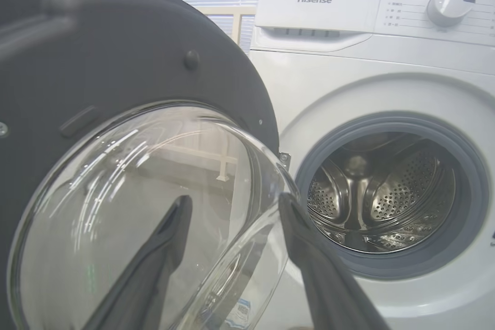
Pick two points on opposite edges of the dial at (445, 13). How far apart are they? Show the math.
True size ≈ 5.3 cm
Edge pixels: (427, 13), (467, 13)
Size in pixels = 467 − 427 = 40 px
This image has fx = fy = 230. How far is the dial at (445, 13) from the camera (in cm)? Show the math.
Depth = focal length × true size ÷ size in pixels = 230 × 5.3 ÷ 40 = 30.5 cm
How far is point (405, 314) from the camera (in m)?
0.43
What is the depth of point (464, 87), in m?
0.31
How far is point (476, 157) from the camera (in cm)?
33.5
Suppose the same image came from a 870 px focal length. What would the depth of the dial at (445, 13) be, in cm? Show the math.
Depth = focal length × true size ÷ size in pixels = 870 × 5.3 ÷ 40 = 115.3 cm
